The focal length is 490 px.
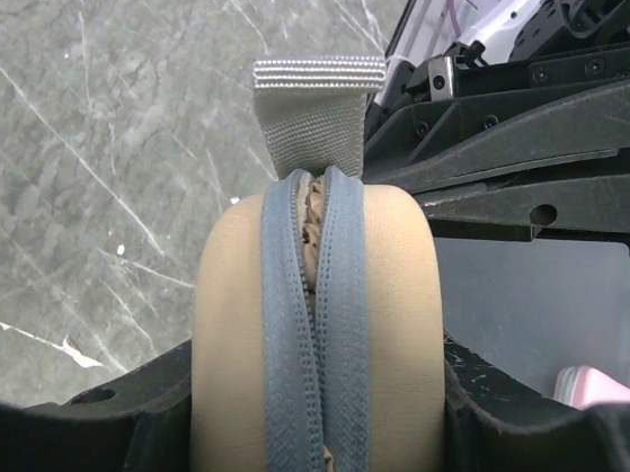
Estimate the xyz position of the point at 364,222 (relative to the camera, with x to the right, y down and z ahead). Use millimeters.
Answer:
(9, -2, 90)

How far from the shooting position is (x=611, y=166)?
0.152 metres

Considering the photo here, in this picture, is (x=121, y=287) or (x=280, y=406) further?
(x=121, y=287)

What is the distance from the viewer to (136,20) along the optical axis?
18.33 inches

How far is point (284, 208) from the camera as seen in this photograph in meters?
0.093

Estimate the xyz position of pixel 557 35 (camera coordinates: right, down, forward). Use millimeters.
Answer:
(133, -111, 259)

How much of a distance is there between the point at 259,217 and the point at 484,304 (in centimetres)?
50.8

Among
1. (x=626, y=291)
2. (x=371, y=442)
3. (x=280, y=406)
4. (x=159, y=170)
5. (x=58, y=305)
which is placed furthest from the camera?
(x=626, y=291)

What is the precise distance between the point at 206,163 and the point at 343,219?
383 mm

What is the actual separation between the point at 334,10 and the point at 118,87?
27.6cm

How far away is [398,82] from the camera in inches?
22.99

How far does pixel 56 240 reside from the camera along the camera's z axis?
383 mm

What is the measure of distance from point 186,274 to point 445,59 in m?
0.289

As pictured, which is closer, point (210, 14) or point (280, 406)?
point (280, 406)

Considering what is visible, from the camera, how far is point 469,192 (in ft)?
0.515

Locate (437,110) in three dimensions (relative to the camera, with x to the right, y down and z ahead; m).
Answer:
(0.050, -0.050, 0.194)

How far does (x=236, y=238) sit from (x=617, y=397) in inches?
23.65

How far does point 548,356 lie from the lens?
0.574m

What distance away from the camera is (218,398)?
0.080 m

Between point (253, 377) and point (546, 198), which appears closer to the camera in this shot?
point (253, 377)

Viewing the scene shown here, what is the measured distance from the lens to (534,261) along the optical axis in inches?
24.14

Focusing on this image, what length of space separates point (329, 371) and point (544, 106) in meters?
0.123

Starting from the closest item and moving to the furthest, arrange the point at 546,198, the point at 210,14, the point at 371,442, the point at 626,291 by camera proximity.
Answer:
the point at 371,442 → the point at 546,198 → the point at 210,14 → the point at 626,291
